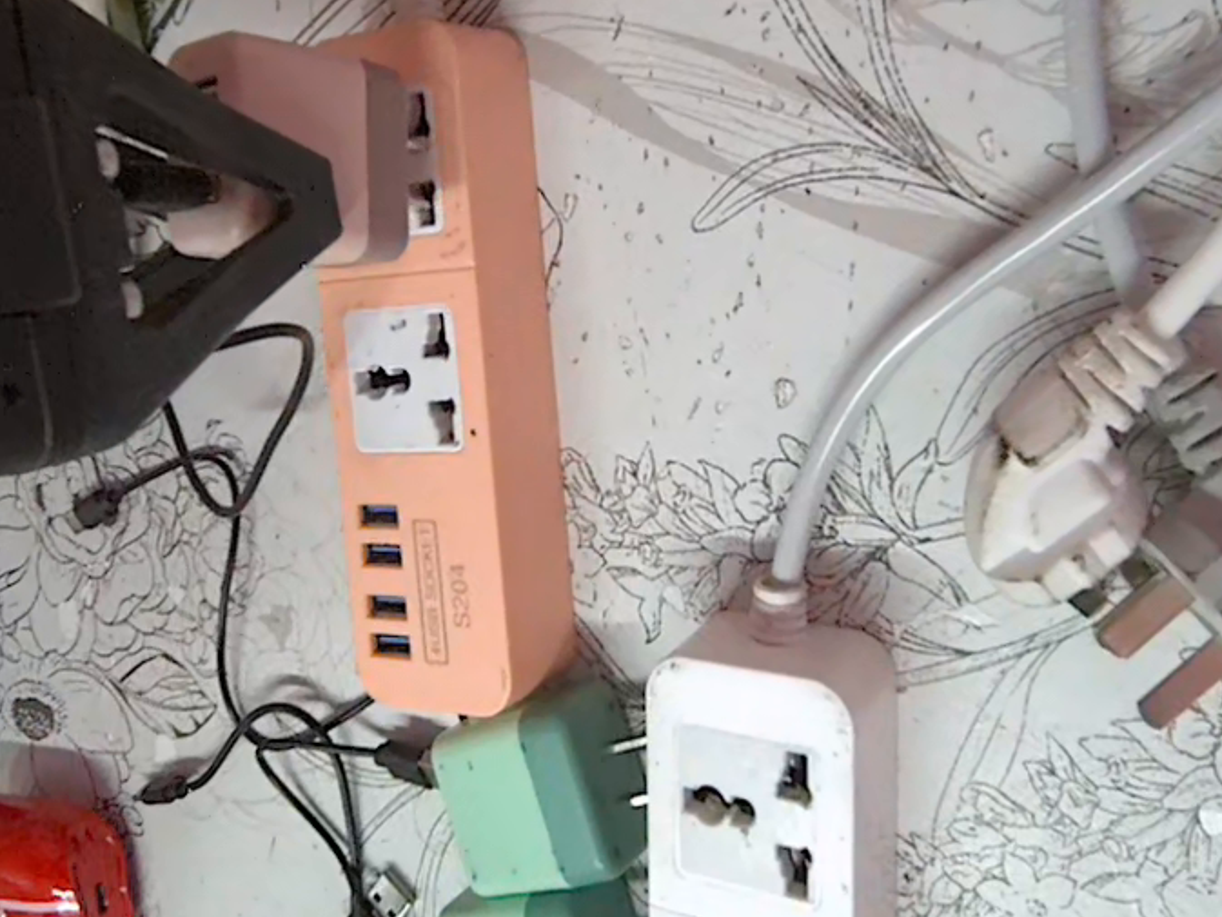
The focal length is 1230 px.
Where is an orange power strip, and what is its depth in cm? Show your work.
Pixel: (438, 322)
Edges: (333, 378), (550, 359)
Apparent size = √((550 − 333)² + (378 − 359)²) = 218 px
Real size ≈ 5.5 cm
Depth = focal length × real size / apparent size = 1230 × 5.5 / 218 = 31.0 cm
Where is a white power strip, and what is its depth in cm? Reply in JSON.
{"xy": [765, 714], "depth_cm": 26.3}
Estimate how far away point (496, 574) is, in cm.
30.0
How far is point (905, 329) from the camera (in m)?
0.261
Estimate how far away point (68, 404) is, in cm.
17.0
